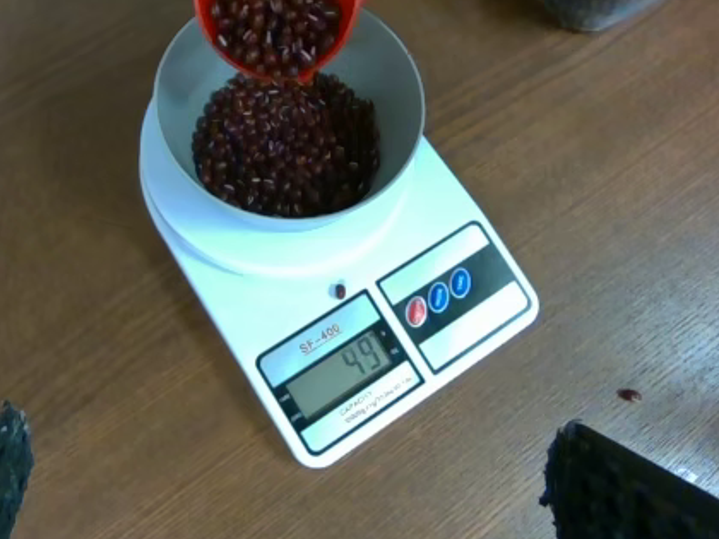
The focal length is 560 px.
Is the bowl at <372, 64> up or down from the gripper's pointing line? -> Up
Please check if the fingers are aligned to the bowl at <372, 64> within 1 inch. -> Nope
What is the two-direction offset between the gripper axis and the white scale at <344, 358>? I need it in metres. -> Right: 0.024 metres and down: 0.096 metres
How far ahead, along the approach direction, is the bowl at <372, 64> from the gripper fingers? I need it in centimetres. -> 21.6 centimetres
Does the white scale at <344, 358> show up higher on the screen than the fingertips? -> Yep
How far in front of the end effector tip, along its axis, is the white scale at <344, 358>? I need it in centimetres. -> 15.6 centimetres
